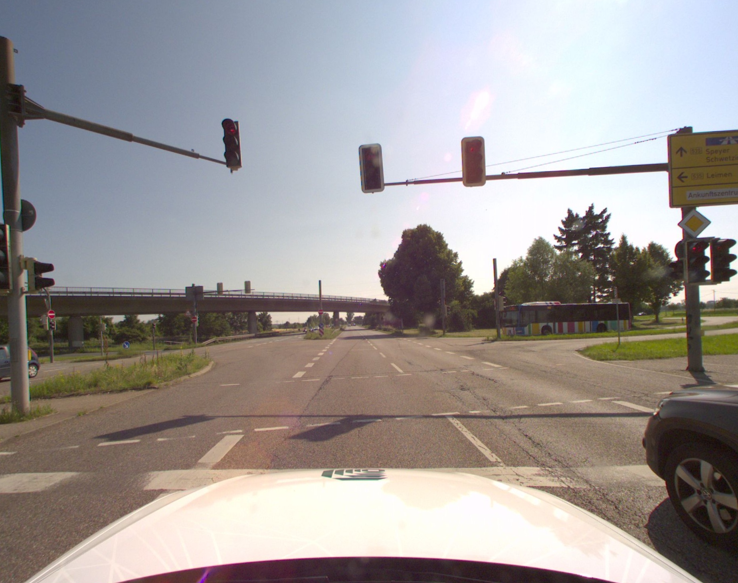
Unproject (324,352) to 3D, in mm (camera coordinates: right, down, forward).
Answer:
(-2655, 3514, 22359)

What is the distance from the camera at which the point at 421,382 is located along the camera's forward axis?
996 cm

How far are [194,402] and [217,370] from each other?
6.34m

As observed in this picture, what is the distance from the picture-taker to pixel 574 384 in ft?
30.1

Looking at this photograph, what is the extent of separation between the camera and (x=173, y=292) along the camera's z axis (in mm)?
54169

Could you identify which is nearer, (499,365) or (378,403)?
(378,403)

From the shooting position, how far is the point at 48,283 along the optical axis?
6830 millimetres

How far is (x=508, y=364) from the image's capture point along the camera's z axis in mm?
13659

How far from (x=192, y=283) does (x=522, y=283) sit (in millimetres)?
37511

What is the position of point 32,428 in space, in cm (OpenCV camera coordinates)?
(-534, 214, 571)

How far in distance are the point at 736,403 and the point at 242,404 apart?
7.11 metres

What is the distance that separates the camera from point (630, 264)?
2059 inches

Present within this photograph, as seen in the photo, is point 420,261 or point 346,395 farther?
point 420,261

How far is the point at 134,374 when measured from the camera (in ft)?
33.7

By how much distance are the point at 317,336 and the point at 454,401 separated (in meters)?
35.0

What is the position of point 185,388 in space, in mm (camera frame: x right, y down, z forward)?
(-4673, 2436, 9445)

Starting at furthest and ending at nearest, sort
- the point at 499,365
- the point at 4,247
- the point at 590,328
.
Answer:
1. the point at 590,328
2. the point at 499,365
3. the point at 4,247

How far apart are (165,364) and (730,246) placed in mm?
16975

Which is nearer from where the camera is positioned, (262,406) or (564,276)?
(262,406)

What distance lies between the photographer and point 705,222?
1142 centimetres

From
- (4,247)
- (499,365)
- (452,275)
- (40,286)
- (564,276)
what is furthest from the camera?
(452,275)

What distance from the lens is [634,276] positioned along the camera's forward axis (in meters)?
52.1

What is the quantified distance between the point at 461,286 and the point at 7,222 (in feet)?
157
